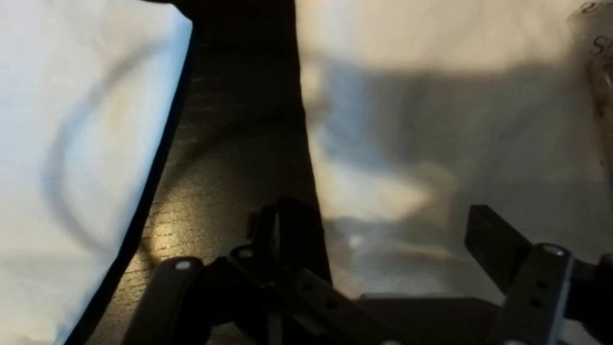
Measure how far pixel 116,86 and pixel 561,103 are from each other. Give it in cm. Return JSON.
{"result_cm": 21.9}

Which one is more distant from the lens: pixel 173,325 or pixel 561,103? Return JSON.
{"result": "pixel 561,103"}

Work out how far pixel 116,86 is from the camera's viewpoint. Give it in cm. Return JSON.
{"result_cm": 16.1}

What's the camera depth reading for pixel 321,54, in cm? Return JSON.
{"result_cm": 17.1}

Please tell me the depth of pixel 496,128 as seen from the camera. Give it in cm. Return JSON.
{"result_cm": 17.9}

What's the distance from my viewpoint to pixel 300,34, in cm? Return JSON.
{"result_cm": 17.3}

